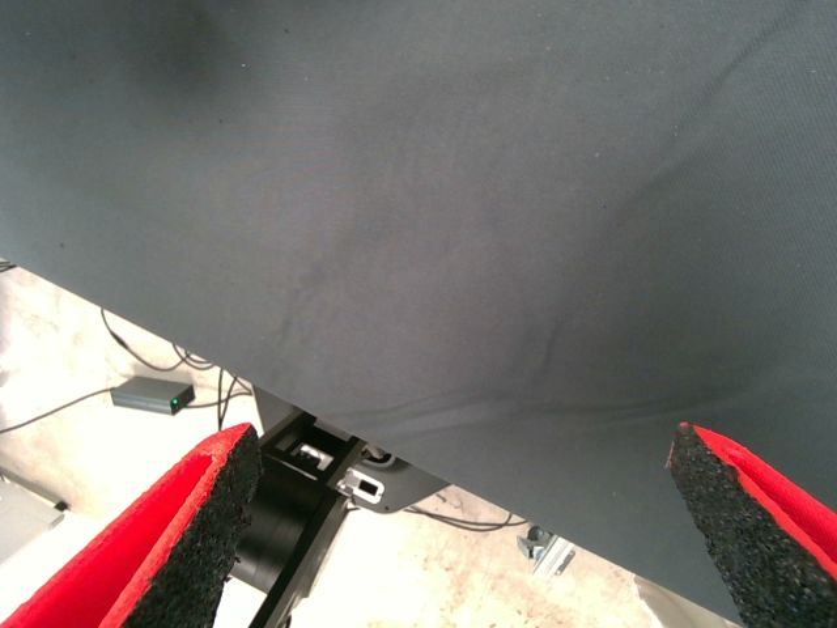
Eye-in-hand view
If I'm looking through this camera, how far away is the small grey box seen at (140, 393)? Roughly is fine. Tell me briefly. About 1.4m from the camera.
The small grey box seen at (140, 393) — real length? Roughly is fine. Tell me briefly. around 0.2m
